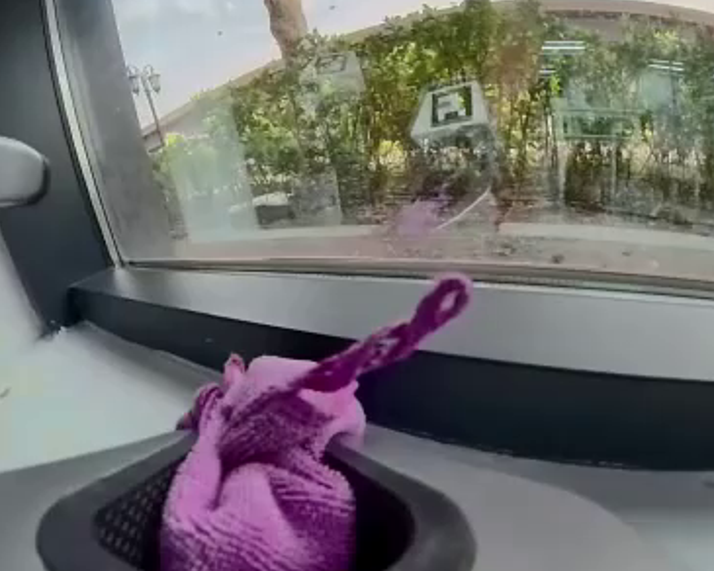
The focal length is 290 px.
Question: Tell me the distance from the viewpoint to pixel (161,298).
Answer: 19.1cm

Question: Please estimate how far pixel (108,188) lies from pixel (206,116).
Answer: 21.5cm

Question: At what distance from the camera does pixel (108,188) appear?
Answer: 28.6cm

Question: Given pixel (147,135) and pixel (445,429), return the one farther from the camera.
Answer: pixel (147,135)

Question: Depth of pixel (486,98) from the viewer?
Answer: 15.2cm

